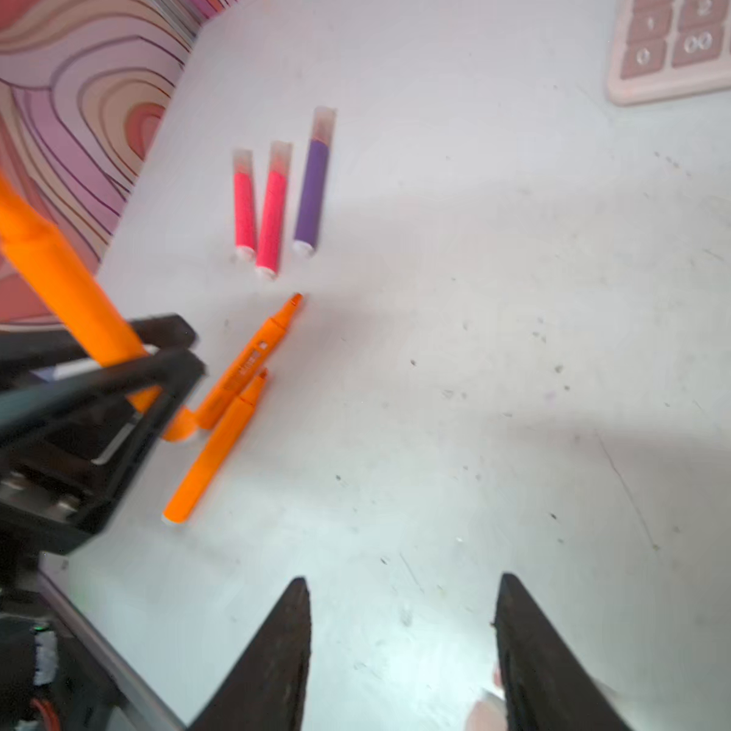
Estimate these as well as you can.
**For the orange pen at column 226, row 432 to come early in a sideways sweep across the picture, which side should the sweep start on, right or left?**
left

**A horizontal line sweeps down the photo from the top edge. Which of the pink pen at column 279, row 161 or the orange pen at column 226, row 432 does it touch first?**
the pink pen

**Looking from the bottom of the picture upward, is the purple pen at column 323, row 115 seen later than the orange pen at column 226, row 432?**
yes

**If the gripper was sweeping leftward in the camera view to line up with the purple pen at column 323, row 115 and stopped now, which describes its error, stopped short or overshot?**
stopped short

